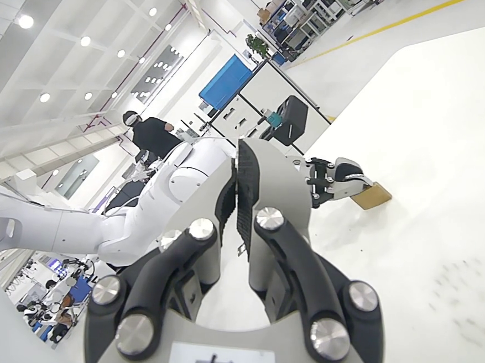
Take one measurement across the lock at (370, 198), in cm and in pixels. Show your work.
Real size ≈ 4.3 cm
Edge pixels: (359, 206), (385, 189)
Apparent size = √((385 − 359)² + (206 − 189)²) = 31 px
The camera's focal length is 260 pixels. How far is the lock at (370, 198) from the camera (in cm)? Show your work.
Distance = focal length × real size / apparent size = 260 × 4.3 / 31 = 36.1 cm
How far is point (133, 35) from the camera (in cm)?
547.3
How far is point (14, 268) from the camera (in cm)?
427.1
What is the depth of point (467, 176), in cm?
28.3
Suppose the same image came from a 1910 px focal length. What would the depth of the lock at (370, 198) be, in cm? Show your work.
Distance = focal length × real size / apparent size = 1910 × 4.3 / 31 = 264.9 cm
